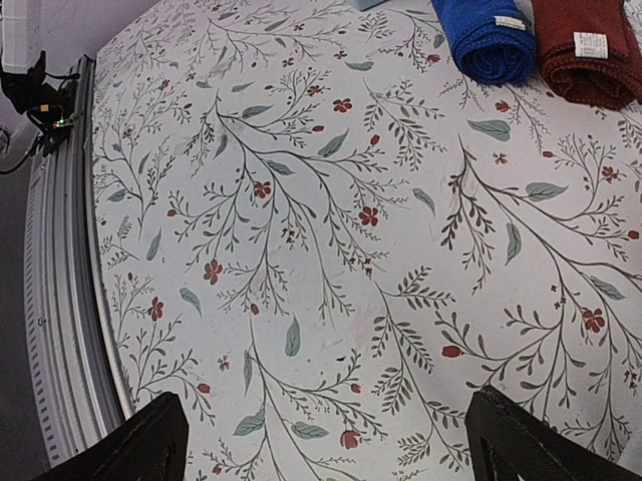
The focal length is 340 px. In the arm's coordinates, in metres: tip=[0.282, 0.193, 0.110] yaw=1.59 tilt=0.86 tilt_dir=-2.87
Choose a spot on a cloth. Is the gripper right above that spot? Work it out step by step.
Cloth: pixel (494, 54)
Spot straight below the gripper: (376, 389)
Error right in the picture ≈ 0.115 m
Error up in the picture ≈ 0.216 m
Picture right, in the arm's axes = (cos(yaw), sin(yaw)) = (cos(1.59), sin(1.59)) = (-0.019, 1.000)
Picture up, in the arm's axes = (-sin(yaw), cos(yaw)) = (-1.000, -0.019)
Move = error right * picture right + error up * picture up = 0.115 * (-0.019, 1.000) + 0.216 * (-1.000, -0.019) = (-0.218, 0.111) m
Target = tip + move = (0.282, 0.193) + (-0.218, 0.111) = (0.064, 0.304) m
Distance to move = sqrt((-0.218)^2 + 0.111^2) = 0.245 m
Lined up (within 0.02 m)? 0.245 >= 0.02, so no
